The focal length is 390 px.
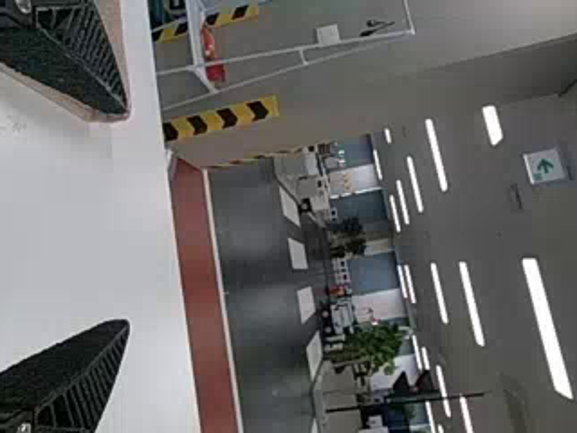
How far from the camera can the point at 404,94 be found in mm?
2371

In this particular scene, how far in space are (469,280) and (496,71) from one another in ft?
14.43

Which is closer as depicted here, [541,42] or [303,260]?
[541,42]

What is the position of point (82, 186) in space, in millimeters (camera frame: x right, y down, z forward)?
(-226, -33, 425)

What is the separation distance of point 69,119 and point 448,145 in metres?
6.00

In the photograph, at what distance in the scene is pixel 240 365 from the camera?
130.19 inches

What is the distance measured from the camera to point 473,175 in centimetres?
494.2

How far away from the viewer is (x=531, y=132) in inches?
129.73

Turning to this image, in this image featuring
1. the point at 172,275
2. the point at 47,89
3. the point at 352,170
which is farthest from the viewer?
the point at 352,170

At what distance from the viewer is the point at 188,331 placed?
249.2 cm

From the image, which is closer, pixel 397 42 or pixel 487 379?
pixel 397 42

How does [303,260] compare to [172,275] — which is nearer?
[172,275]

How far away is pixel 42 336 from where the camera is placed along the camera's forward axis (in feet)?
1.09

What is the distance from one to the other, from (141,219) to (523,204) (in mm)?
3974

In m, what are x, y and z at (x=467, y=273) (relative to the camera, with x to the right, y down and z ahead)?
(2.746, 0.870, 5.998)

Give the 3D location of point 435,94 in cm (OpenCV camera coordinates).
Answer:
(92.0, -76.3, 244.8)

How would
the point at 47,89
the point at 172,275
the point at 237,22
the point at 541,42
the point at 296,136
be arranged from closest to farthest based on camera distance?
1. the point at 47,89
2. the point at 172,275
3. the point at 541,42
4. the point at 237,22
5. the point at 296,136

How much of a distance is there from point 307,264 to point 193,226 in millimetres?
5853

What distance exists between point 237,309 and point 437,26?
8.751 feet

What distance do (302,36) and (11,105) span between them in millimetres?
2176

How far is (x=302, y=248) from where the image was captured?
8302 mm

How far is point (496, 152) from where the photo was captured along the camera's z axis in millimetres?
4082

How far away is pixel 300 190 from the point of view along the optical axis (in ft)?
29.70
